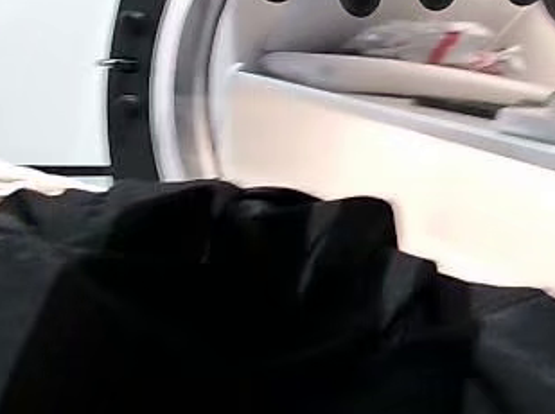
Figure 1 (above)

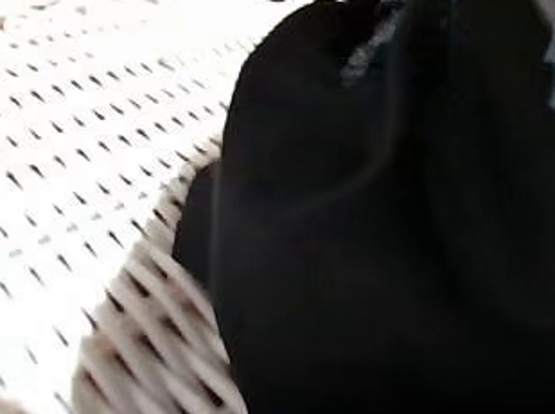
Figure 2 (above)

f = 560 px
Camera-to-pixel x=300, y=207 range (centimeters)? 12.0 cm
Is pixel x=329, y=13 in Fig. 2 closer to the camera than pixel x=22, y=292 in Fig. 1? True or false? false
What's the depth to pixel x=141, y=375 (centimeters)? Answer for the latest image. 12.5 cm
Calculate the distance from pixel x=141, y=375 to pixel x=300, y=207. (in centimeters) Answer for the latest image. 4.7 cm
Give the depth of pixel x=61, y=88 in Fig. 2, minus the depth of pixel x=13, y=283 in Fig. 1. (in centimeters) 8.9 cm
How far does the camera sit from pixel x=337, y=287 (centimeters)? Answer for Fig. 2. 11.0 cm
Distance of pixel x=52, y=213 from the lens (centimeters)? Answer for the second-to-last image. 11.7 cm
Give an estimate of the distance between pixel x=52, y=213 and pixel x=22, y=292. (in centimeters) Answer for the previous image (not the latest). 2.2 cm
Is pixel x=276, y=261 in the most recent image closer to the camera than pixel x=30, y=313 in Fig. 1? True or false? false
